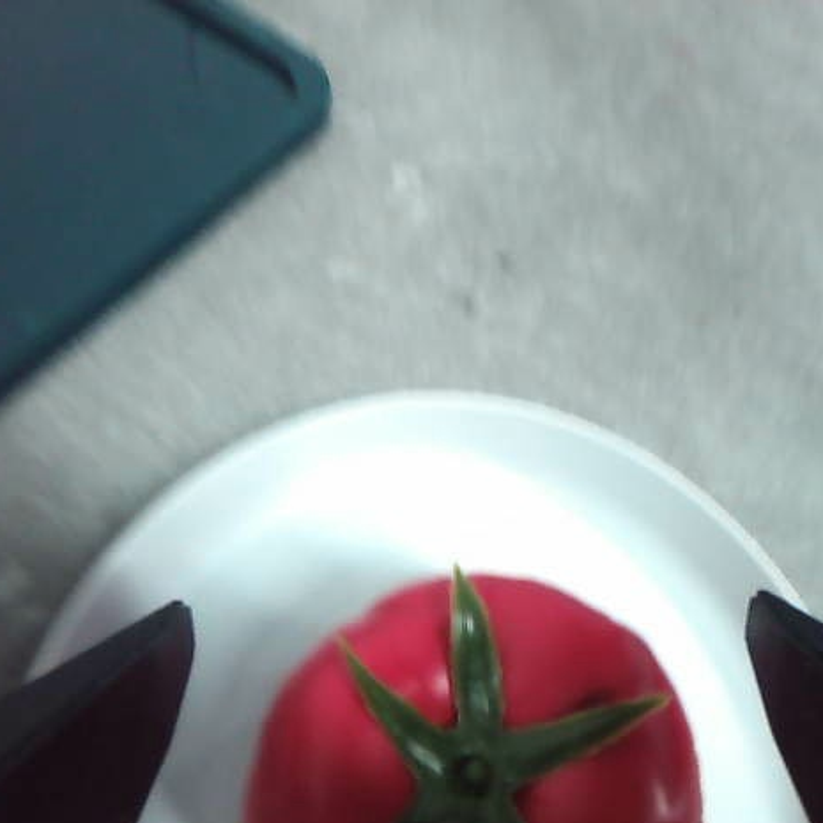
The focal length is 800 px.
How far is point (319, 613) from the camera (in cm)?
19.4
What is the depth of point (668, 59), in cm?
35.0
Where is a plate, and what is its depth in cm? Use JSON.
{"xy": [356, 499], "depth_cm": 20.8}
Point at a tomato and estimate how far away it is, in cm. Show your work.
Pixel: (514, 721)
Opposite edges: (271, 710), (682, 710)
Size in the image = 682 - 271 = 411 px
True size ≈ 6.9 cm
Distance = focal length · true size / size in the image = 800 · 6.9 / 411 = 13.4 cm
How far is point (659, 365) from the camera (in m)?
0.263
